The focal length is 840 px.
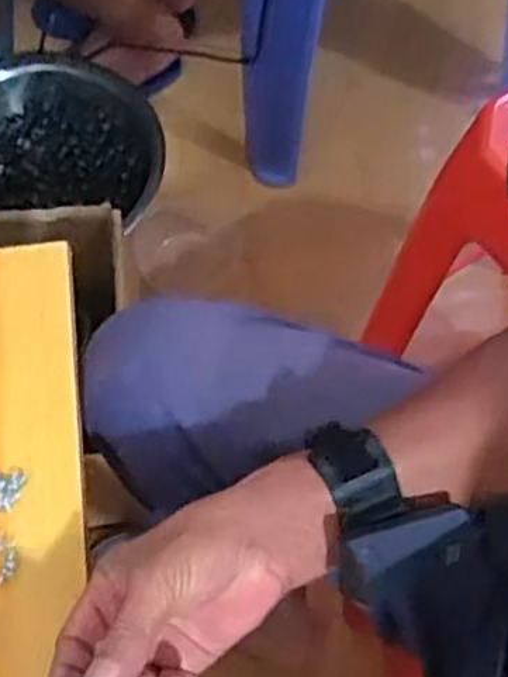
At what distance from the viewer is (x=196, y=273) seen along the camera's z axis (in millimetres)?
1160

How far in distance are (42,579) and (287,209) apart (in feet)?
2.537

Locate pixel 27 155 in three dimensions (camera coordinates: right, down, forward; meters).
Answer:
(-0.296, -0.231, 1.160)

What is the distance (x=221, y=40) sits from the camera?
1.256 metres

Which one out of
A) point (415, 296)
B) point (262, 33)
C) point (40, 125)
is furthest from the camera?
point (40, 125)

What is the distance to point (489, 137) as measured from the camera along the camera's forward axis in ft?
2.165

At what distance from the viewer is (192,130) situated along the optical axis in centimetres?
118.7

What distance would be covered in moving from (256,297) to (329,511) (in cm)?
79.6

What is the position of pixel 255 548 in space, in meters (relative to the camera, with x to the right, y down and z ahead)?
(0.001, 0.102, 0.398)

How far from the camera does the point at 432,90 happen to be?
4.050 ft

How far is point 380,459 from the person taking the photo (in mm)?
425

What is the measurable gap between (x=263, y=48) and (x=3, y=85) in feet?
1.109

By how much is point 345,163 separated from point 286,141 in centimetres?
13.2

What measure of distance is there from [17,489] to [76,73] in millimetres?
801

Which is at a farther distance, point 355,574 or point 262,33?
point 262,33

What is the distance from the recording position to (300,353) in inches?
21.23

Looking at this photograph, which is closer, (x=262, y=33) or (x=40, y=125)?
(x=262, y=33)

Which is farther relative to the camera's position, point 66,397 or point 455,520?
point 66,397

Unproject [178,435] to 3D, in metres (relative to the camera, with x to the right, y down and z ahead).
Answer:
(-0.046, 0.060, 0.510)

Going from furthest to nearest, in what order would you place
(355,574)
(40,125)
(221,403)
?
(40,125), (221,403), (355,574)

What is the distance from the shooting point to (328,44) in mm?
1222

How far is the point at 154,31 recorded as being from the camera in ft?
3.946

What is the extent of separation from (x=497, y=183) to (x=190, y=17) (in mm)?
704
